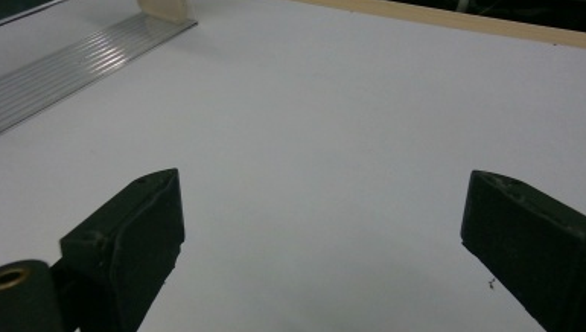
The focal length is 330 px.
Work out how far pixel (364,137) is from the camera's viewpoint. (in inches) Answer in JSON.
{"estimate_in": 9.2}
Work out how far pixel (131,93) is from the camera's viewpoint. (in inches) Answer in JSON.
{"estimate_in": 11.6}
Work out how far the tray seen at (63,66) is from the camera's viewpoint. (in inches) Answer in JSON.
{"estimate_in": 13.1}
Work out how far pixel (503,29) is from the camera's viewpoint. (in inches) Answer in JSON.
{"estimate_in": 14.4}
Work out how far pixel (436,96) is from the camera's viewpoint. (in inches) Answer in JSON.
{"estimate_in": 10.3}
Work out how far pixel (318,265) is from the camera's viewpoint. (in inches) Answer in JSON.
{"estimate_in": 6.8}
